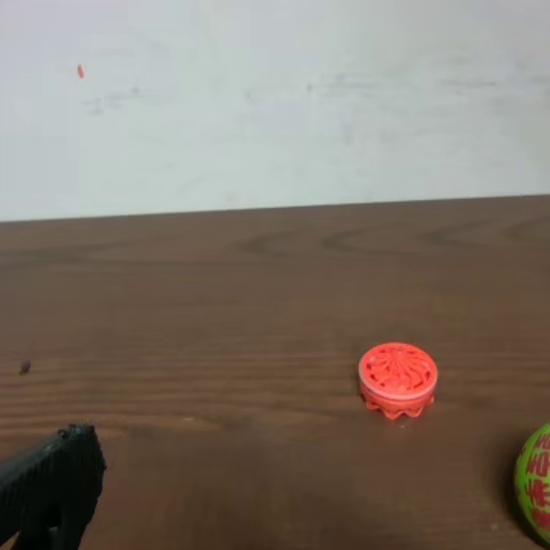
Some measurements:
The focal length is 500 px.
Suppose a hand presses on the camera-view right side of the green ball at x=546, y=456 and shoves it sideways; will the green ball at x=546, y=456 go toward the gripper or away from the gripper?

Toward the gripper.

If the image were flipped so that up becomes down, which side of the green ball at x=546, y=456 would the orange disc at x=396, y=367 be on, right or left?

Left.

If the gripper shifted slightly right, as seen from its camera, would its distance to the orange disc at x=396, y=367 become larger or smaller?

Smaller.

